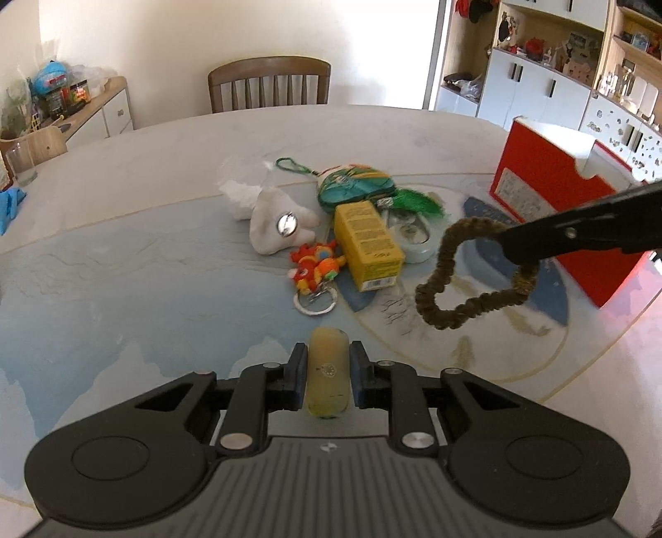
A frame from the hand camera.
measured depth of the spot at (258, 216) (centimeters) ... 23.4
measured depth of the spot at (160, 334) (centimeters) ... 19.1
measured depth of the spot at (228, 77) (centimeters) ... 87.3
measured depth of the spot at (327, 145) (centimeters) ... 40.6
measured depth of the spot at (526, 178) (centimeters) ... 28.6
measured depth of the spot at (155, 36) (centimeters) ... 72.8
the spot at (158, 207) range from camera (centimeters) ... 29.2
direct distance the spot at (155, 36)–the spot at (160, 334) (centimeters) ... 115.5
